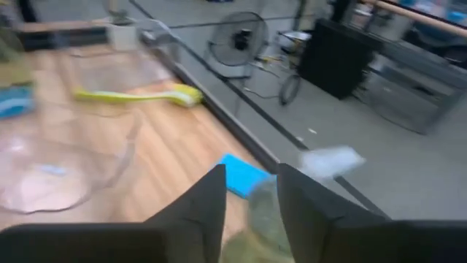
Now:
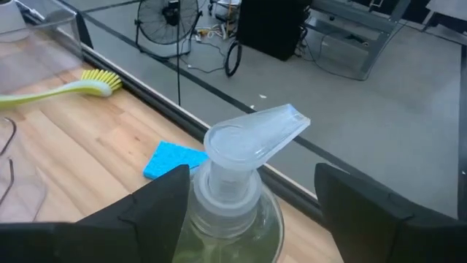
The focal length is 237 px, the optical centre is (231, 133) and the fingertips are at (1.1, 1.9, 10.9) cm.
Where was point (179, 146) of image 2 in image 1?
[241, 160]
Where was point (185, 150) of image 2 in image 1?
[245, 164]
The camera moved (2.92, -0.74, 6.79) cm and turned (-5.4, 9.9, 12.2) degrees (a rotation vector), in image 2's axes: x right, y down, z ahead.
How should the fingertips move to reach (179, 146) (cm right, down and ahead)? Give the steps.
In image 1: (241, 160)
Lens distortion: small
Without the rotation = (241, 160) rotated by (5.4, -9.9, -12.2) degrees = (203, 139)
Shift in x = 203 − 179 = 24 px
Pixels from centre = 203 − 231 = -28 px
Depth = (focal length × move right − pixels from centre × move ahead) ÷ shift = (237 × 2.92 − (-28) × 6.79) ÷ 24 = (692.04 − (-190.12)) ÷ 24 = 882.16 ÷ 24 = 36.8 cm
Right of the camera = (x − centre x) × depth ÷ focal length = (179 − 231) × 36.8 ÷ 237 = -8.1 cm
Down from the camera = (y − centre y) × depth ÷ focal length = (146 − 133) × 36.8 ÷ 237 = 2.0 cm
From the fingertips = (right, down, depth) − fingertips = (-8.1, 2.0, 36.8) − (1.1, 1.9, 10.9) = (-9.2, 0.1, 25.9) cm
Between the fingers? no
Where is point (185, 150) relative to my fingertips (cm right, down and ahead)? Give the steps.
In image 1: (245, 164)
Lens distortion: small
Without the rotation = (245, 164) rotated by (5.4, -9.9, -12.2) degrees = (208, 142)
Shift in x = 208 − 185 = 23 px
Pixels from centre = 208 − 231 = -23 px
Depth = (focal length × move right − pixels from centre × move ahead) ÷ shift = (237 × 2.92 − (-23) × 6.79) ÷ 23 = (692.04 − (-156.17)) ÷ 23 = 848.21 ÷ 23 = 36.9 cm
Right of the camera = (x − centre x) × depth ÷ focal length = (185 − 231) × 36.9 ÷ 237 = -7.2 cm
Down from the camera = (y − centre y) × depth ÷ focal length = (150 − 133) × 36.9 ÷ 237 = 2.6 cm
From the fingertips = (right, down, depth) − fingertips = (-7.2, 2.6, 36.9) − (1.1, 1.9, 10.9) = (-8.3, 0.7, 26.0) cm
Between the fingers? no
